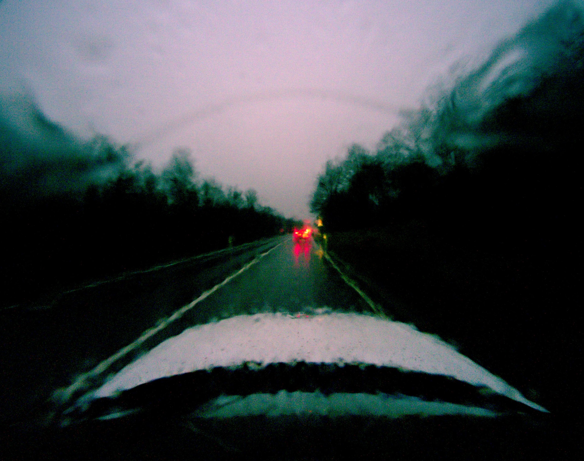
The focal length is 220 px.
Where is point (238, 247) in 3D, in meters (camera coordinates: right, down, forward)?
(-5.69, 1.73, 21.53)

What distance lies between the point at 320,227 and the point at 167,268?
27573mm

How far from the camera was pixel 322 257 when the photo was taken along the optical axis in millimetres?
35361

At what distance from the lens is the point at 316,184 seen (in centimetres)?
3479

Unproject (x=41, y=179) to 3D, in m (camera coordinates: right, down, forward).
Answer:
(-20.54, -3.94, 17.63)

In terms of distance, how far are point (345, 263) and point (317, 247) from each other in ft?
84.3

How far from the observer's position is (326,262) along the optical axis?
35116 mm

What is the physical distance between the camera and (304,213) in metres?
35.6

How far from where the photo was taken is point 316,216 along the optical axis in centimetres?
3547

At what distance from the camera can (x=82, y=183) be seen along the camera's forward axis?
1836 centimetres

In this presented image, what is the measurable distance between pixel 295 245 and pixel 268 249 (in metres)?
10.6

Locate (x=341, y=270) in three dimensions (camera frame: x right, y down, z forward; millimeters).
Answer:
(1631, 1495, 7950)

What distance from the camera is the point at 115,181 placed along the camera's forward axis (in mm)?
18365

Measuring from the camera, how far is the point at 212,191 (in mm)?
41737

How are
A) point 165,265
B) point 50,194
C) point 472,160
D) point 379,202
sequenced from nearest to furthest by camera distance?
1. point 472,160
2. point 165,265
3. point 50,194
4. point 379,202

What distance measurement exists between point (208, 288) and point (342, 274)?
4372mm

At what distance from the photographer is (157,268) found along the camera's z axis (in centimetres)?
920

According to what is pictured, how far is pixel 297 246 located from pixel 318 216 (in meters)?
10.7

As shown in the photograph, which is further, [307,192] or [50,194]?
[307,192]

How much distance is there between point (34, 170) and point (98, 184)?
5001 mm

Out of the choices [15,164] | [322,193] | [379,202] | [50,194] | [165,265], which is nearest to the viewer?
[165,265]

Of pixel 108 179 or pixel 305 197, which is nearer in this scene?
pixel 108 179

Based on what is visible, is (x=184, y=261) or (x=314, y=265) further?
(x=314, y=265)
